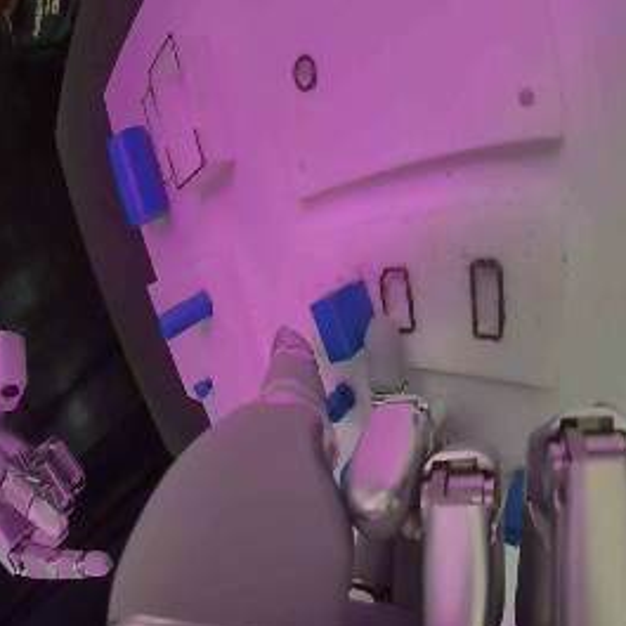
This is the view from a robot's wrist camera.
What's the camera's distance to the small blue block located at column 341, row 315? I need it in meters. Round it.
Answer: Depth: 0.13 meters.
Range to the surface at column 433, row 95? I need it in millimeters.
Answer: Somewhere near 98 millimeters.
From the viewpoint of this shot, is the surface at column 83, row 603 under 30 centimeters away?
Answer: No.
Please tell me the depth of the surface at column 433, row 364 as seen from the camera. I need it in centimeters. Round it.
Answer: Close to 13 centimeters.
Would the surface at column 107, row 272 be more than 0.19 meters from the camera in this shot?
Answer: Yes.
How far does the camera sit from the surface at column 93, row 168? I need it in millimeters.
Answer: Looks like 361 millimeters.
